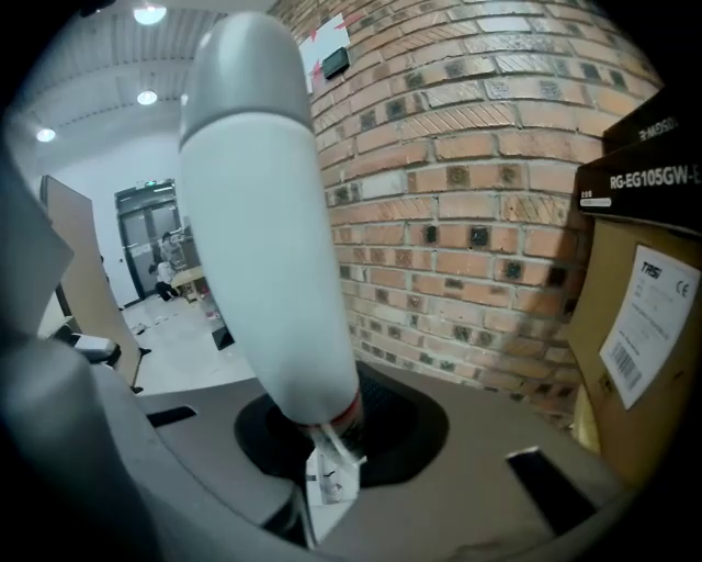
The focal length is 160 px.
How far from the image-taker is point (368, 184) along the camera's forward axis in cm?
38.0

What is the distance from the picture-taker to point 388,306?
18.63 inches

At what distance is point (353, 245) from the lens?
479 millimetres

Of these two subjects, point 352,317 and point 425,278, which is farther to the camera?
point 352,317

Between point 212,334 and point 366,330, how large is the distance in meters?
1.78

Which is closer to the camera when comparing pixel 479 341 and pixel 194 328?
pixel 479 341

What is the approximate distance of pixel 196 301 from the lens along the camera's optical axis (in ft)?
7.72

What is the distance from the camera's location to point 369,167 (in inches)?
14.18

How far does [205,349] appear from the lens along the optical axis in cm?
122.9

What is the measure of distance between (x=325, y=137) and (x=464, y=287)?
54.8 cm

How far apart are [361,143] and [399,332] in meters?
0.53

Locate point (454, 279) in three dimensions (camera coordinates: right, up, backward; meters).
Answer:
(0.240, 0.000, -0.328)

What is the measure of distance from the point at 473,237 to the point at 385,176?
0.773 ft

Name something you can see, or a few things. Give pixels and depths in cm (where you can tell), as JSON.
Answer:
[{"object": "brick wall", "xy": [495, 218], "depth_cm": 23.6}, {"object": "pale broom handle", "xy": [263, 218]}]

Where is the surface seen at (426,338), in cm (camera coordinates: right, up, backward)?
(22.5, -16.7, -42.4)

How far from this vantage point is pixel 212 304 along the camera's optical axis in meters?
1.44

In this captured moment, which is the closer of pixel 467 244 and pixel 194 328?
pixel 467 244

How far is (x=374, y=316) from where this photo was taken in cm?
52.4
